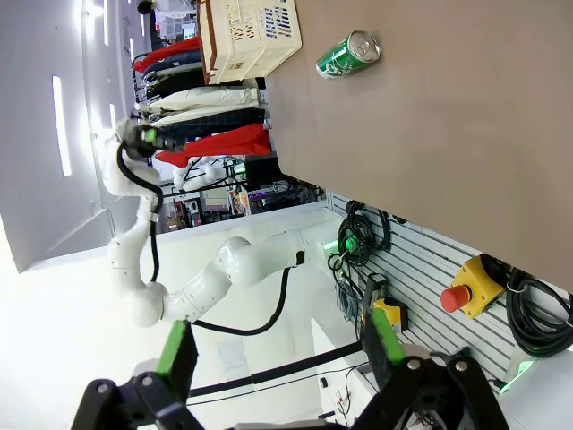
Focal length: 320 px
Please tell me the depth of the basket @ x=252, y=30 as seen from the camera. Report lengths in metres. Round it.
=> ~0.63 m
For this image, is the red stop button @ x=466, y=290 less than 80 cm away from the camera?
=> yes
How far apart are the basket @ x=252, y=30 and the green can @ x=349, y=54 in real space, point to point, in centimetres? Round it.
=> ~33 cm
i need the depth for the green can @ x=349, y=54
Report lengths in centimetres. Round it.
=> ~41 cm
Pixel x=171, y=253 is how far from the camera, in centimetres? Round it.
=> ~193 cm
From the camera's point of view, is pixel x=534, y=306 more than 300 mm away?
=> yes
